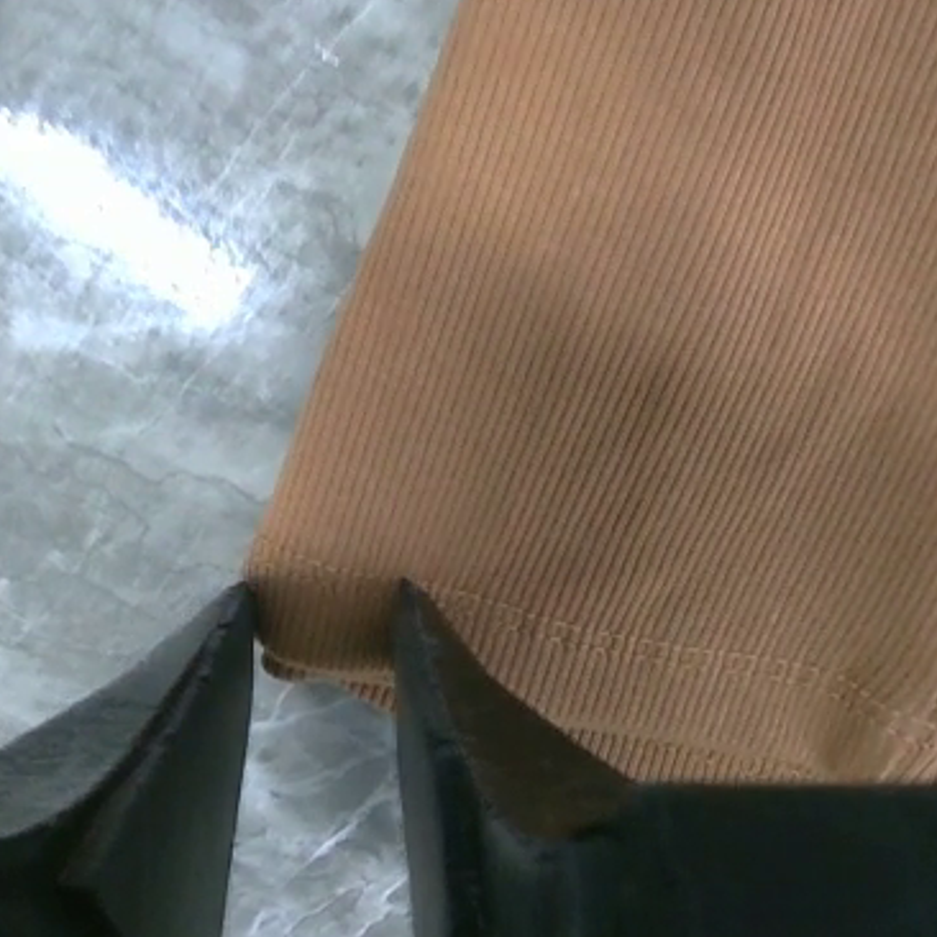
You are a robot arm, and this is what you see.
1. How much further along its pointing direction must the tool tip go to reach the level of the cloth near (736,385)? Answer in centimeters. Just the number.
1.6
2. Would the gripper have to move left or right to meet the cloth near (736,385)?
right
